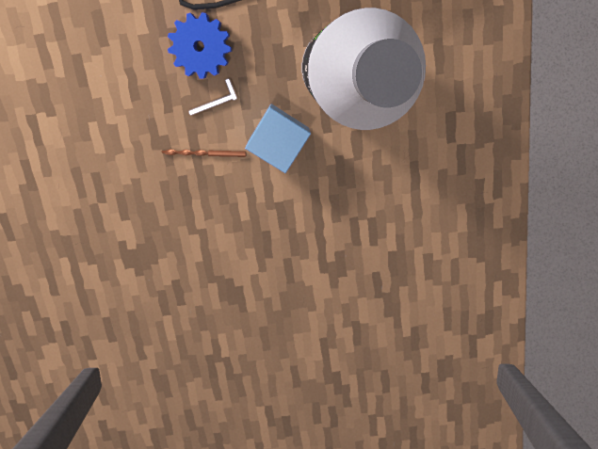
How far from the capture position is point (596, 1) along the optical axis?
3.914 ft

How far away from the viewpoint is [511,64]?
0.42 m

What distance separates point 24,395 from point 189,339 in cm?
18.1

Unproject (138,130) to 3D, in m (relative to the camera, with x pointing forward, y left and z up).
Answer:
(0.427, 0.136, 0.080)

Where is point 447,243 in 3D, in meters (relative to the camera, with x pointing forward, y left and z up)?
(0.467, -0.138, -0.017)

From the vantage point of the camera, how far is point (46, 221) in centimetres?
45.0

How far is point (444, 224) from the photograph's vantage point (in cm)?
46.1

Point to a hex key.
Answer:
(218, 101)

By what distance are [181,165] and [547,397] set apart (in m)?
1.52

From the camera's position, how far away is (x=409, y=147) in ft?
1.44

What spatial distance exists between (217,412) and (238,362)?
0.06 m

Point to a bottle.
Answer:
(373, 69)

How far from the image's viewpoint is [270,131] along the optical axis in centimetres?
39.3

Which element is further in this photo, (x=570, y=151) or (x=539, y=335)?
(x=539, y=335)

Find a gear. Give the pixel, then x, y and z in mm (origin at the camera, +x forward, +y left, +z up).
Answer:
[189,42], at (393, 85, 142)

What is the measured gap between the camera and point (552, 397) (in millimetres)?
1541

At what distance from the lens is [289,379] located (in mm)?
508

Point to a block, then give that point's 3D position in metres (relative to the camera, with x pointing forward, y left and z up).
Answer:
(278, 138), at (0.395, 0.016, 0.067)

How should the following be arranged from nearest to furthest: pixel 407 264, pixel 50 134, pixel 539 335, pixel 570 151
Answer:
1. pixel 50 134
2. pixel 407 264
3. pixel 570 151
4. pixel 539 335

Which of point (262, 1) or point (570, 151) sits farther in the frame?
point (570, 151)

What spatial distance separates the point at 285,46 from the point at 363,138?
0.10m
